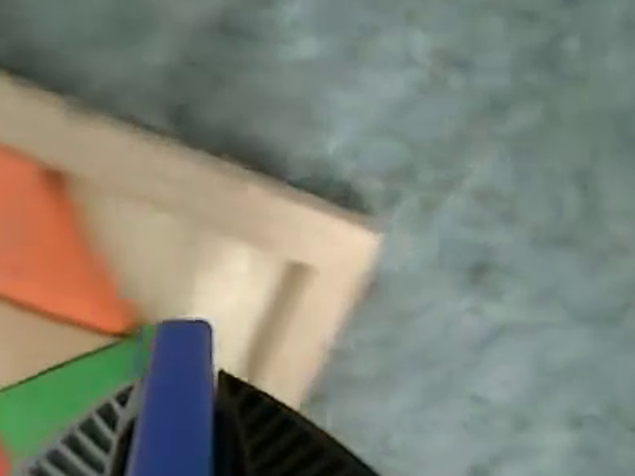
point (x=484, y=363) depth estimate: 14 cm
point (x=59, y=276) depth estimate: 12 cm
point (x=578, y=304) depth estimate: 14 cm
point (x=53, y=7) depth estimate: 11 cm
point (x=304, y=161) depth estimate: 12 cm
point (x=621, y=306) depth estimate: 14 cm
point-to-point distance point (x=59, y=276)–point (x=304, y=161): 5 cm
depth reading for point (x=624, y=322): 14 cm
